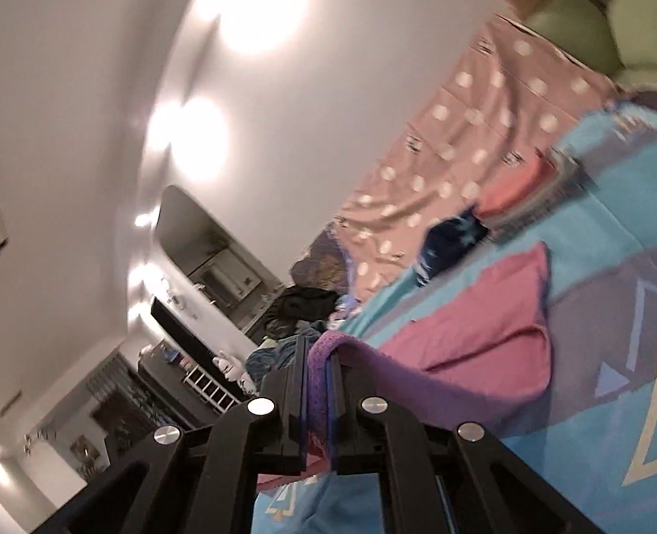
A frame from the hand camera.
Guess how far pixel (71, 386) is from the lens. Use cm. Close to 324 cm.
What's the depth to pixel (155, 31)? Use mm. The depth is 1343 mm.
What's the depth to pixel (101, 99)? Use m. Its depth is about 1.46 m.
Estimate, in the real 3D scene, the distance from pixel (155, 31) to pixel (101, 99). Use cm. Approximately 59 cm.
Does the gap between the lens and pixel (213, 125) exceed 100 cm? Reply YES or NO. YES.
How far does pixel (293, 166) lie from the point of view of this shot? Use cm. 183 cm from the camera.
